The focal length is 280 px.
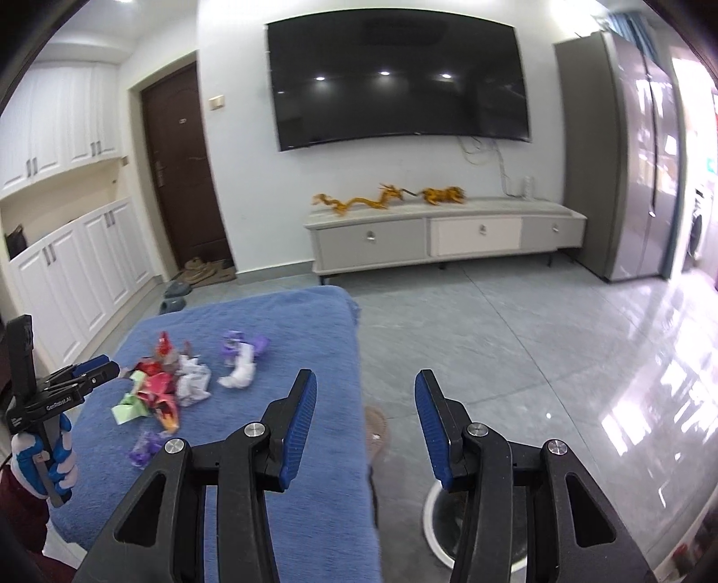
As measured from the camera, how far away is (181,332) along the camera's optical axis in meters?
0.513

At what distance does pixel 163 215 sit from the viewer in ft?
6.629

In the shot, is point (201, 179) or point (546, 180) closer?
point (546, 180)

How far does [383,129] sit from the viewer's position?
4.283ft

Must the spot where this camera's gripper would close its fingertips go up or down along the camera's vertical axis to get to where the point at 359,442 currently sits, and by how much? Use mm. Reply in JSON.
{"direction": "down", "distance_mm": 121}

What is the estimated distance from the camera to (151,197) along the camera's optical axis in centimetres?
184.2

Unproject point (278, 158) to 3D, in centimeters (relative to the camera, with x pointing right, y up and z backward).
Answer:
(-50.9, 85.7, -140.9)

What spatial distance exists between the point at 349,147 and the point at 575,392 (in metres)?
1.620

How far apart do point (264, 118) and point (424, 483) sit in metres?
1.842

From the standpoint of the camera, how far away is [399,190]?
147.4 centimetres

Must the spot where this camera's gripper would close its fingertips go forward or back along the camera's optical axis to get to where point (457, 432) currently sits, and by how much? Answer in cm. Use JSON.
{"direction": "back", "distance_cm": 5.4}

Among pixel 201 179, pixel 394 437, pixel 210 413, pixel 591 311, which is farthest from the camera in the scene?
pixel 201 179

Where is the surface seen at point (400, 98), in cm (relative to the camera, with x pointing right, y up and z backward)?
(19.6, 113.7, -120.6)

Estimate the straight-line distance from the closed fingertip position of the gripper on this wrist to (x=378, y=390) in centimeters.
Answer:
83.5

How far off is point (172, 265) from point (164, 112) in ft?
4.951

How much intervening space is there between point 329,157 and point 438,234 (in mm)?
763

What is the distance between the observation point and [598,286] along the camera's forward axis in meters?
1.289

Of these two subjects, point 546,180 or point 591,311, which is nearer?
point 591,311

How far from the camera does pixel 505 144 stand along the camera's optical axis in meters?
1.400

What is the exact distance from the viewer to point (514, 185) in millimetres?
1553

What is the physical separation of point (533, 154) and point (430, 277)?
1.174 m

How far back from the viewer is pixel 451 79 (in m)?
1.133

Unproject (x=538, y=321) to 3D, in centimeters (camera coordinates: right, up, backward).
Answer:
(81.1, -7.8, -111.6)

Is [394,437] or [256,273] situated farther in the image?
[256,273]

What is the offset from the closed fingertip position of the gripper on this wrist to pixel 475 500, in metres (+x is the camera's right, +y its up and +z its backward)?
(0.025, -0.010, 0.080)

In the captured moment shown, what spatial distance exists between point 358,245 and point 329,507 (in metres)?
1.313

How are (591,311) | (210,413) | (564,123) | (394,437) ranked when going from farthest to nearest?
1. (564,123)
2. (591,311)
3. (394,437)
4. (210,413)
